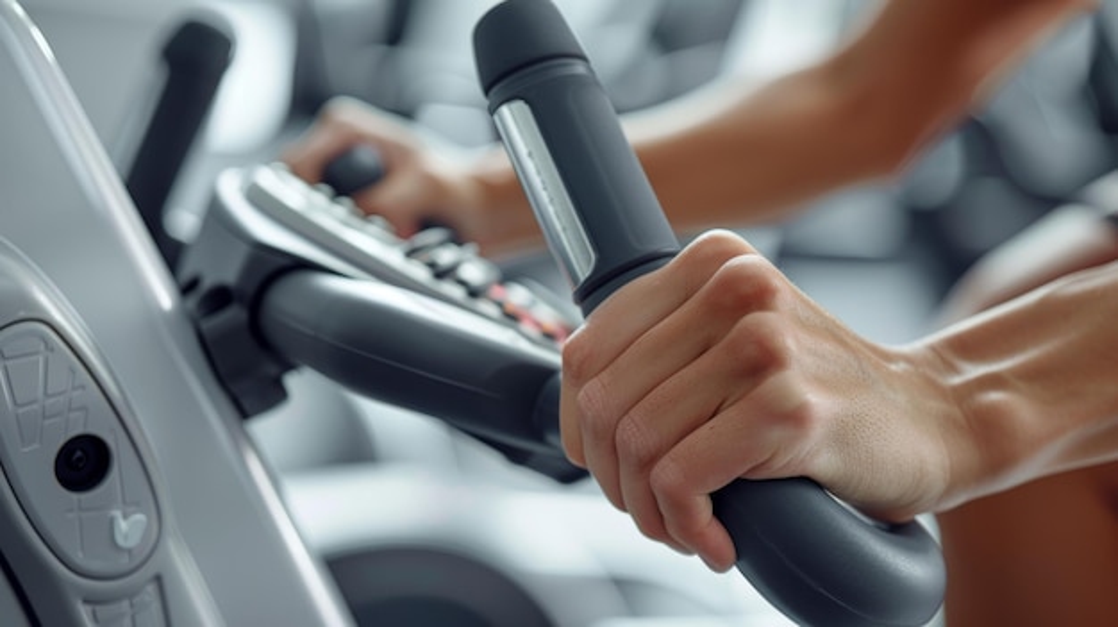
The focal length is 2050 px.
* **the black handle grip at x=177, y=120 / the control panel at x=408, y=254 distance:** 6.2 inches.
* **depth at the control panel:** 34.0 inches.
